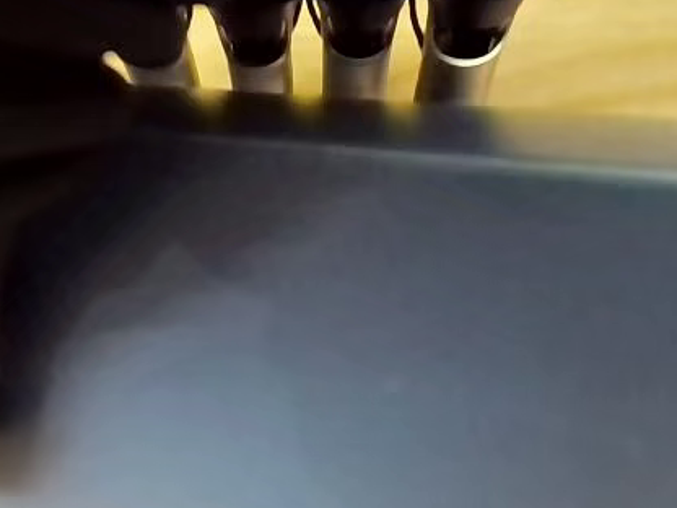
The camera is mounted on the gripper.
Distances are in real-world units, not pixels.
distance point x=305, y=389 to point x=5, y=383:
0.045 m
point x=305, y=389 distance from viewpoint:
0.069 m
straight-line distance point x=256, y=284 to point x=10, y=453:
0.052 m
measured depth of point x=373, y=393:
0.069 m
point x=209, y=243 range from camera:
0.063 m
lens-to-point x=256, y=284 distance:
0.064 m
